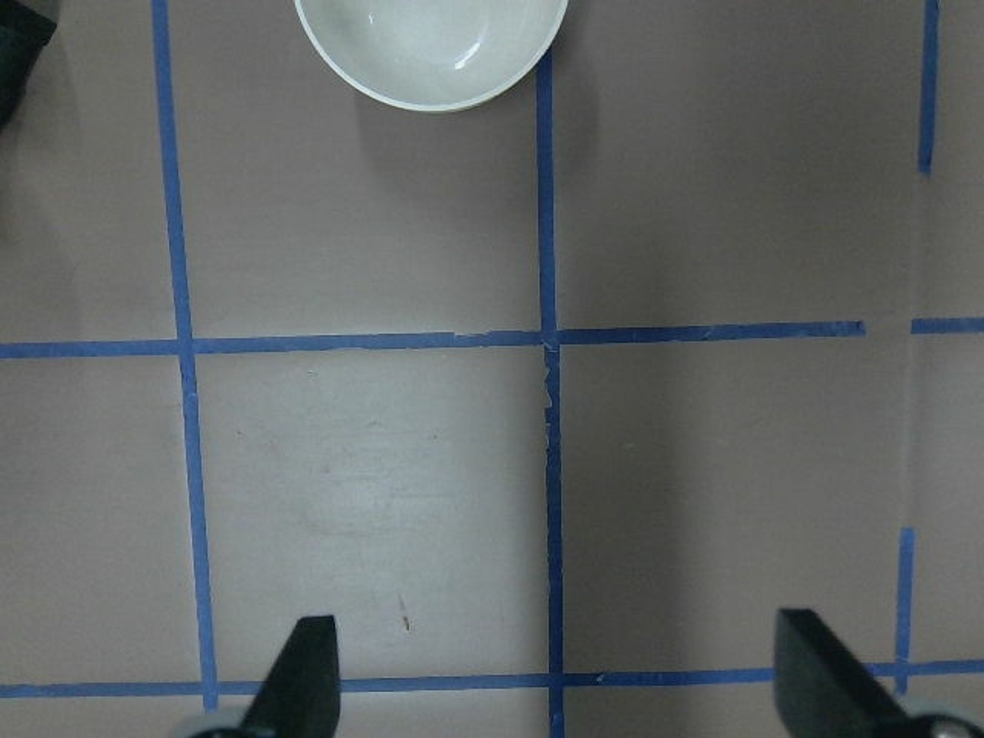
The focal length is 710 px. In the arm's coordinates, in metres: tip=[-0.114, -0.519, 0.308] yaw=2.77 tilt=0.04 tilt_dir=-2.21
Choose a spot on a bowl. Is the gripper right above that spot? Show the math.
Bowl: pixel (418, 54)
Where the gripper would land: (513, 423)
Gap right in the picture ≈ -0.056 m
Gap up in the picture ≈ 0.238 m
Picture right, in the arm's axes = (cos(yaw), sin(yaw)) = (cos(2.77), sin(2.77)) = (-0.932, 0.363)
Picture up, in the arm's axes = (-sin(yaw), cos(yaw)) = (-0.363, -0.932)
Move = gap right · picture right + gap up · picture up = -0.056 · (-0.932, 0.363) + 0.238 · (-0.363, -0.932) = (-0.034, -0.242) m
New position = tip + move = (-0.114, -0.519) + (-0.034, -0.242) = (-0.148, -0.761) m
Distance to move = √((-0.034)² + (-0.242)²) = 0.244 m
Lined up (within 0.02 m)? 0.244 ≥ 0.02, so no
